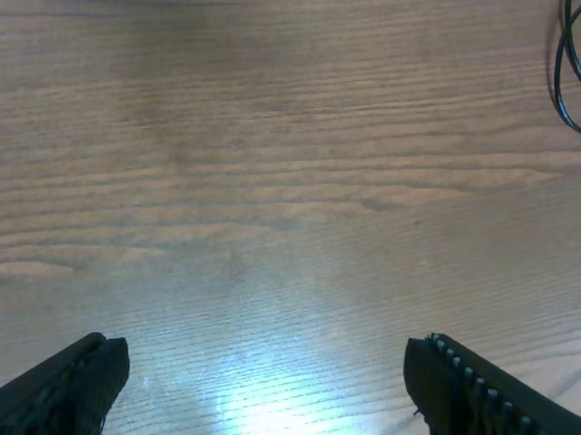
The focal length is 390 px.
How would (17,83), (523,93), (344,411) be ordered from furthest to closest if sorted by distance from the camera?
(523,93) > (344,411) > (17,83)

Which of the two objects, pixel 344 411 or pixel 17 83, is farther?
pixel 344 411

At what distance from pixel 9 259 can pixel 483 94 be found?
1.403ft

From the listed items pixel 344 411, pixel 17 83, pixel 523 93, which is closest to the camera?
pixel 17 83

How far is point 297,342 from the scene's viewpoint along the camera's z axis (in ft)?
1.09

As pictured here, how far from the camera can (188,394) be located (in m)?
0.31

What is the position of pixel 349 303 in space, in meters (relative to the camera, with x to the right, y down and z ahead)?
(0.050, 0.075, 0.344)

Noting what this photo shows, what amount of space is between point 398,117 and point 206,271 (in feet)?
0.70

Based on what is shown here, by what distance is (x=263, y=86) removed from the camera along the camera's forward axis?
1.073ft

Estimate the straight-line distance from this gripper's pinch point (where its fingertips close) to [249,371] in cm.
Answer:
24.9

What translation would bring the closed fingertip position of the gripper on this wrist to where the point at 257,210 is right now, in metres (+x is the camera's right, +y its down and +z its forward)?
(-0.021, -0.039, 0.230)

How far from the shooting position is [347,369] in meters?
0.34

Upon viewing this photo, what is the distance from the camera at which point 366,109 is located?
348 millimetres

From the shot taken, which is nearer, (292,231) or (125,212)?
(125,212)

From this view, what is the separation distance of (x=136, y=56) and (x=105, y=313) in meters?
0.20

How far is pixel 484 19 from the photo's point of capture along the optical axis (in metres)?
0.38

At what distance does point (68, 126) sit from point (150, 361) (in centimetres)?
19.5

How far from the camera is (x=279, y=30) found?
33.0cm

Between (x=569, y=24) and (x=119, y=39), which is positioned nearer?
(x=119, y=39)

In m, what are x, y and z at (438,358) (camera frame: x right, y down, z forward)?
(0.033, 0.031, 0.088)

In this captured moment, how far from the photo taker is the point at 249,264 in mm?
324

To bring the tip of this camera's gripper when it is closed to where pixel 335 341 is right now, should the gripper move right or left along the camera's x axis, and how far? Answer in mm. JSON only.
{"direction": "right", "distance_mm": 45}

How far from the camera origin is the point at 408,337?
0.36 metres

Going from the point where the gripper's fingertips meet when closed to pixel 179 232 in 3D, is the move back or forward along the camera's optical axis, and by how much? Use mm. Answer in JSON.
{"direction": "forward", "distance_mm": 216}

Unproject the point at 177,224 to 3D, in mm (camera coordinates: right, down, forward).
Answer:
(-91, 5, 310)

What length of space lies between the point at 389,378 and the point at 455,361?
0.978 feet

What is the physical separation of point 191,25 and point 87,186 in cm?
15.4
